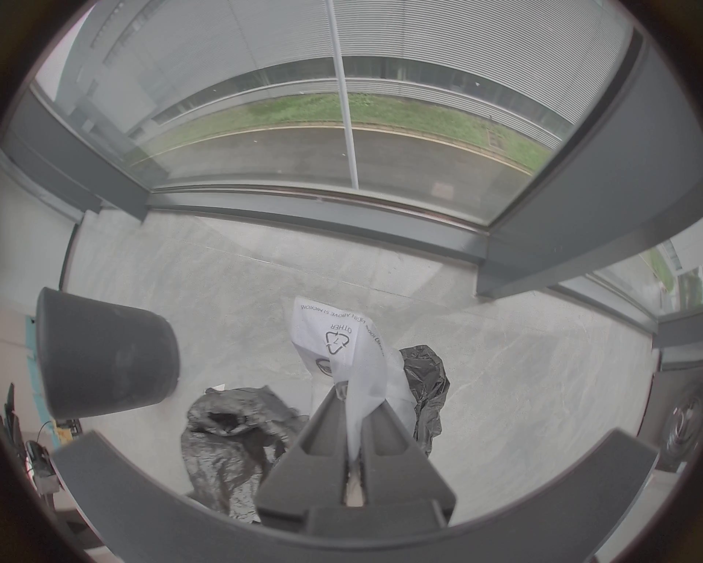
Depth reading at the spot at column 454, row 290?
It's roughly 437 mm from the lens.
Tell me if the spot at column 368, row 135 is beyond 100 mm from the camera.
yep
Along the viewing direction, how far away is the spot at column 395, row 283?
455 mm or so.
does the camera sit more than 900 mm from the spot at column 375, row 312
nope
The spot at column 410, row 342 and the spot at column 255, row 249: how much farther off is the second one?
It's 85 mm farther away.
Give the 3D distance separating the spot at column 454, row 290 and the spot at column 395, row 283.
That's roughly 150 mm.
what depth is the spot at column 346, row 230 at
Looks like 478 mm.
